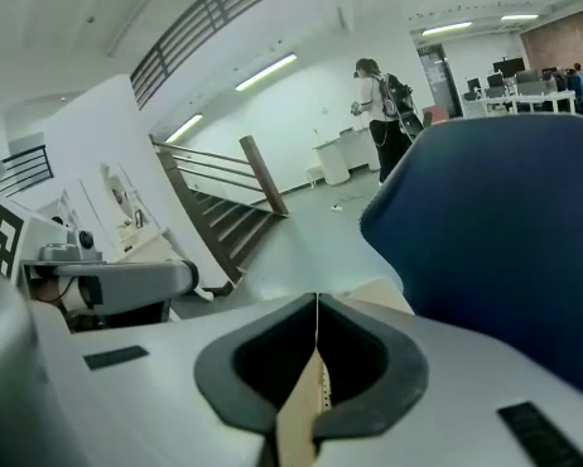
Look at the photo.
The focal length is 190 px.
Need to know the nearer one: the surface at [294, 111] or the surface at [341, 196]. The surface at [341, 196].
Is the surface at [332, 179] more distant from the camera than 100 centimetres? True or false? True.
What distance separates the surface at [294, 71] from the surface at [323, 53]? 62 centimetres.
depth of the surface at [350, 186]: 275 centimetres.
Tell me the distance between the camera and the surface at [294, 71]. 273 centimetres.
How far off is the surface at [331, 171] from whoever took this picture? 308 centimetres.
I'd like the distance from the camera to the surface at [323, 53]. 240 centimetres.
